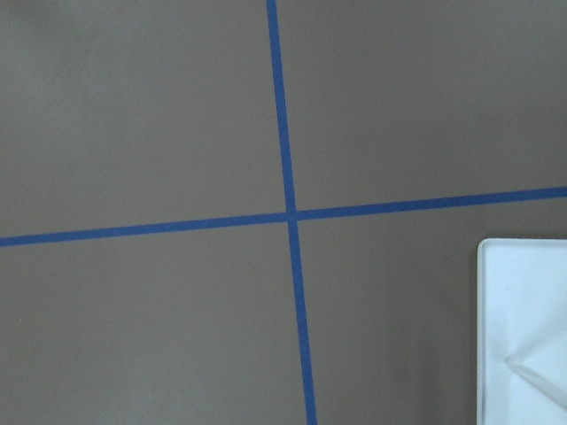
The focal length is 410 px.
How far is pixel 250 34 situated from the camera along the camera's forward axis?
0.426 meters

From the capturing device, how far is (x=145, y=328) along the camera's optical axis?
1.415 ft

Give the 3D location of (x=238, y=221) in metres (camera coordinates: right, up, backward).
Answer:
(-0.046, -0.007, -0.422)

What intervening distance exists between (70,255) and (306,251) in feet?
0.834

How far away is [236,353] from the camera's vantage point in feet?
1.377

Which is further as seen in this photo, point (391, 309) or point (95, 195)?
point (95, 195)

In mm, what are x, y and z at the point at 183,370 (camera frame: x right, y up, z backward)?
(-103, -161, -426)

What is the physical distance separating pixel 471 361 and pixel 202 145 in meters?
0.341

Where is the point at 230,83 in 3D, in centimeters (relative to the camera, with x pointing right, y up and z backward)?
(-5.5, 13.6, -42.7)

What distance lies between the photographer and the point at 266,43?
424 mm

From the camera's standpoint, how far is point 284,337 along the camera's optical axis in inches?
16.31

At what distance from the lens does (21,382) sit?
0.446 metres

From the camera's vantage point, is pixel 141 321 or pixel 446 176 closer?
pixel 446 176

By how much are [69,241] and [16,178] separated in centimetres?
9.4

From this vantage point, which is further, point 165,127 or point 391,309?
point 165,127

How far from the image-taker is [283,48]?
42.2 cm

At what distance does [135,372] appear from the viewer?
1.416 ft

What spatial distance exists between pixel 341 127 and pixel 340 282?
15.4 centimetres

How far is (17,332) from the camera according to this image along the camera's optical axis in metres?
0.448

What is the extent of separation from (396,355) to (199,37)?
0.380 m

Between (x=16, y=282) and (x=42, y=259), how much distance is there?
4.1cm
